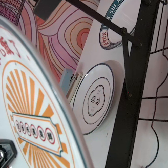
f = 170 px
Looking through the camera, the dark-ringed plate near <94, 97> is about 51.4 centimeters away.
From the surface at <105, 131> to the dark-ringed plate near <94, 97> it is 12.4 centimeters.
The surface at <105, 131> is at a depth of 41.6 centimeters.
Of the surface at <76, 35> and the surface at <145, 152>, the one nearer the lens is the surface at <145, 152>.
